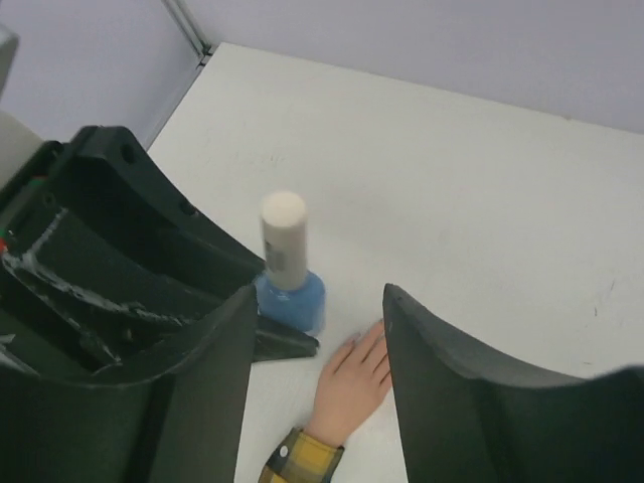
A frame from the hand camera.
Operator: In top-left-origin pixel coordinates, would checking whether the y of the small blue bottle located at 292,294 is below the y of the white cap located at 283,206 numerically return true? Format: JSON
Robot: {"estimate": "no"}
Operator: Suppose a haze effect is added that grows stronger toward the bottom of the picture; which of the small blue bottle located at 292,294 or the white cap located at 283,206 looks hazier? Format: JSON
Robot: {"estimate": "the small blue bottle"}
